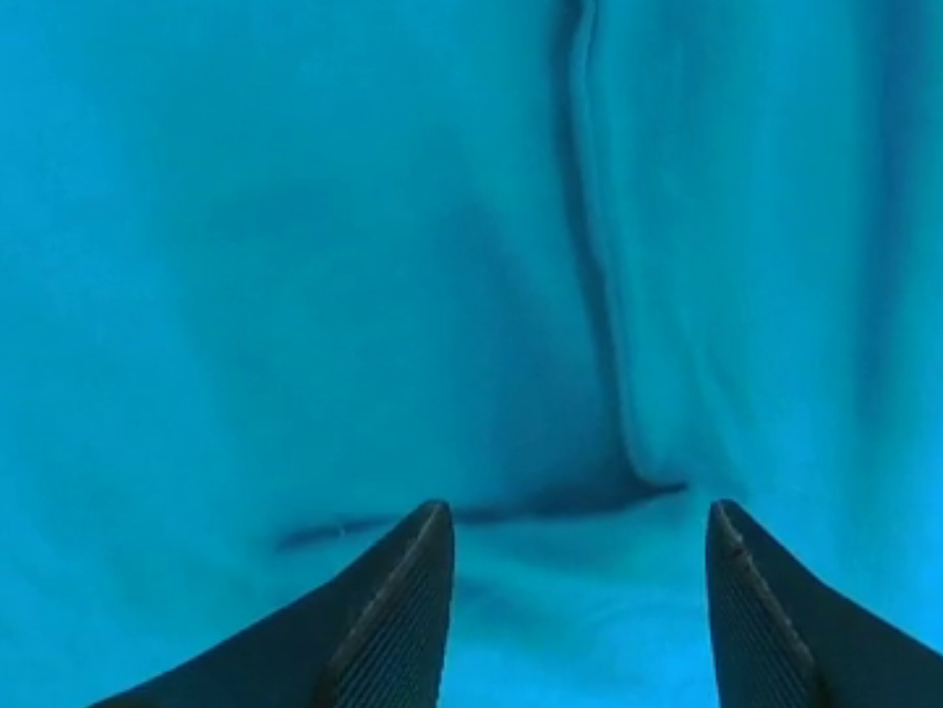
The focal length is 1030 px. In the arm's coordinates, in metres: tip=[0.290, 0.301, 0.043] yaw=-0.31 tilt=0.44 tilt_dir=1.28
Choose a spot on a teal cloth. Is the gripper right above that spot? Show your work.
Teal cloth: at (275, 144)
Going straight down, the gripper lands at: (579, 440)
Gap right in the picture ≈ -0.045 m
Gap up in the picture ≈ 0.050 m
Picture right, in the arm's axes = (cos(yaw), sin(yaw)) = (cos(-0.31), sin(-0.31)) = (0.952, -0.305)
Picture up, in the arm's axes = (-sin(yaw), cos(yaw)) = (0.305, 0.952)
Move = gap right × picture right + gap up × picture up = -0.045 × (0.952, -0.305) + 0.050 × (0.305, 0.952) = (-0.028, 0.061) m
New position = tip + move = (0.290, 0.301) + (-0.028, 0.061) = (0.262, 0.362) m
Length of the move = √((-0.028)² + 0.061²) = 0.067 m
Lined up (within 0.02 m)? 0.067 ≥ 0.02, so no
